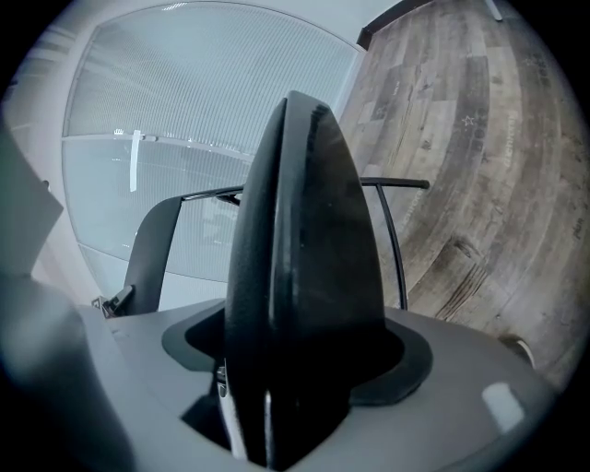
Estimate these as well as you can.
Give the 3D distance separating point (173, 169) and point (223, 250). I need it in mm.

721 millimeters

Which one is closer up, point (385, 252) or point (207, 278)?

point (385, 252)

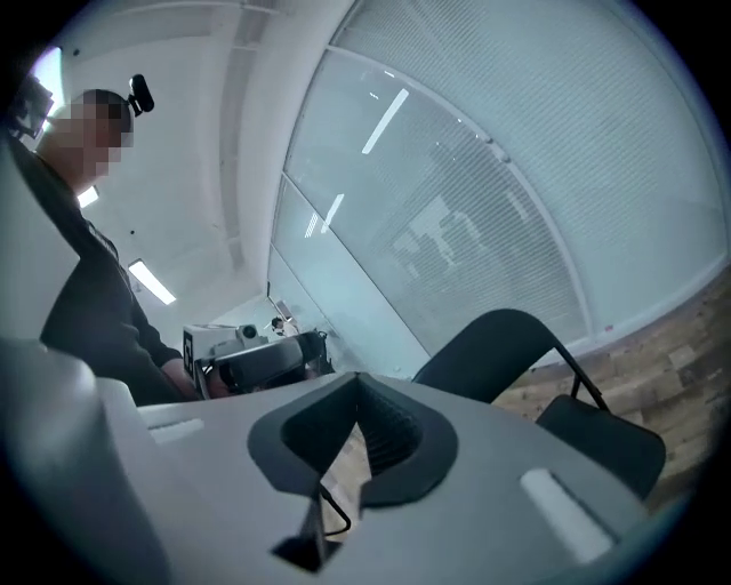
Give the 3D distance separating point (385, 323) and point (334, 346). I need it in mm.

1329 millimeters

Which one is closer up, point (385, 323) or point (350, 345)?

point (385, 323)

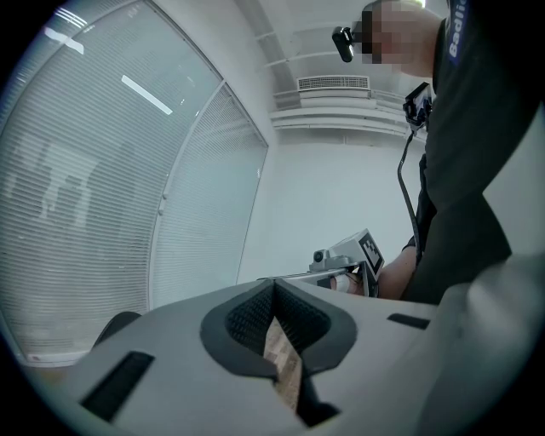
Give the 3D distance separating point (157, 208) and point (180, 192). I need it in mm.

213 millimeters

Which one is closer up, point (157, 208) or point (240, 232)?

point (157, 208)

